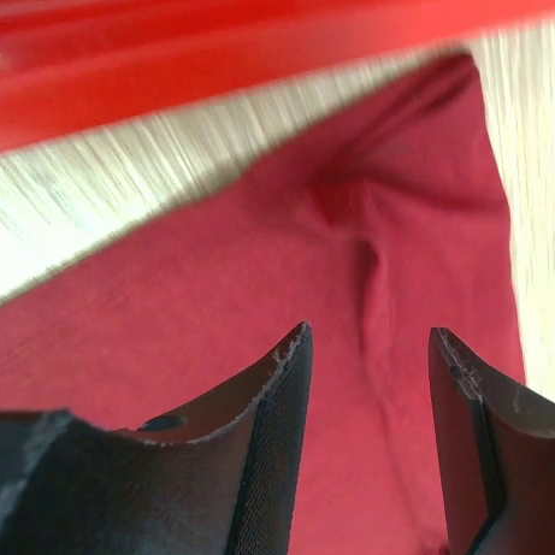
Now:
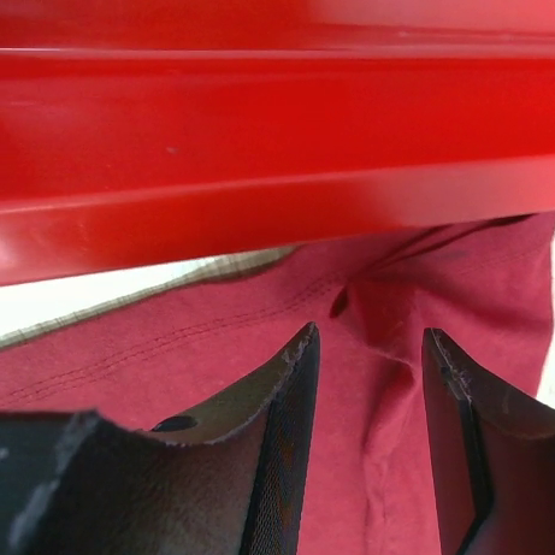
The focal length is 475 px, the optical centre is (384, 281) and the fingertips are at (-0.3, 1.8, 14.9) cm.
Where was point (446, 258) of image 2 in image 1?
[392, 152]
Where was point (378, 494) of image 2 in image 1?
[387, 395]
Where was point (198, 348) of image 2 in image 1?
[188, 271]
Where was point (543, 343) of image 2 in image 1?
[504, 226]
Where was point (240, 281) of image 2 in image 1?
[210, 202]
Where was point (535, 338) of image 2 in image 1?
[492, 220]
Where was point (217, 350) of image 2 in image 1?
[206, 271]
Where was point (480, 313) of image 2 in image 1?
[434, 200]
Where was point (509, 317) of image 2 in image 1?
[465, 203]
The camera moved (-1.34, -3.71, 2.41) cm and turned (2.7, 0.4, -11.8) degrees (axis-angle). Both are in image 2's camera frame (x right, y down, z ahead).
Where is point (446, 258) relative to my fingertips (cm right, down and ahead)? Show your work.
Match in image 1: (392, 152)
Lens distortion: small
Corrected for the turn = (392, 152) rotated by (-2.7, -0.4, 11.8) degrees = (412, 180)
Shift in y = 180 - 258 = -78 px
Pixels from centre = 180 - 281 = -101 px
Depth = (focal length × move down - pixels from centre × move ahead) / shift = (475 × (-3.71) - (-101) × 2.41) / (-78) = (-1762.25 - (-243.41)) / (-78) = -1518.84 / (-78) = 19.5 cm
Right of the camera = (x - centre x) × depth / focal length = (446 - 384) × 19.5 / 475 = 2.5 cm
Down from the camera = (y - centre y) × depth / focal length = (258 - 281) × 19.5 / 475 = -0.9 cm
Offset = (right, down, depth) - fingertips = (2.5, -0.9, 19.5) - (-0.3, 1.8, 14.9) = (2.8, -2.7, 4.6) cm
Between the fingers? no
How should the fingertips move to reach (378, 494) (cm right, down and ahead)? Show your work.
Match in image 1: (387, 395)
Lens distortion: small
Corrected for the turn = (387, 395) rotated by (-2.7, -0.4, 11.8) degrees = (358, 417)
Shift in y = 417 - 494 = -77 px
Pixels from centre = 417 - 281 = 136 px
Depth = (focal length × move down - pixels from centre × move ahead) / shift = (475 × (-3.71) - 136 × 2.41) / (-77) = (-1762.25 - 327.76) / (-77) = -2090.01 / (-77) = 27.1 cm
Right of the camera = (x - centre x) × depth / focal length = (378 - 384) × 27.1 / 475 = -0.3 cm
Down from the camera = (y - centre y) × depth / focal length = (494 - 281) × 27.1 / 475 = 12.2 cm
Offset = (right, down, depth) - fingertips = (-0.3, 12.2, 27.1) - (-0.3, 1.8, 14.9) = (0.0, 10.4, 12.2) cm
Between the fingers? no
